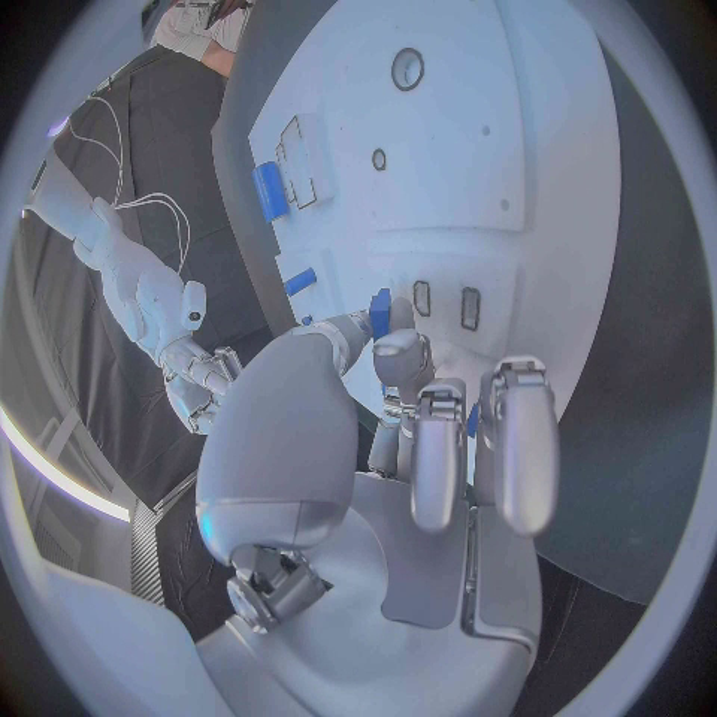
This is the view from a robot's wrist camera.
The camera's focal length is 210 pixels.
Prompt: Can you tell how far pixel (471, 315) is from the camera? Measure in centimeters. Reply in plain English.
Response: The distance between the lens and pixel (471, 315) is 12.0 cm.

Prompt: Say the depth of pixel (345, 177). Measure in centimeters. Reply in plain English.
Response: From where the picture was taken, pixel (345, 177) is about 14.3 cm away.

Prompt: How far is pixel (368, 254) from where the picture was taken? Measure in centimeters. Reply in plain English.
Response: The estimated depth of pixel (368, 254) from the camera is 17.0 cm.

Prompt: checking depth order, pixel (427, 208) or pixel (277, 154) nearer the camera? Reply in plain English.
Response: Between pixel (277, 154) and pixel (427, 208), the nearer to the camera turns out to be pixel (427, 208).

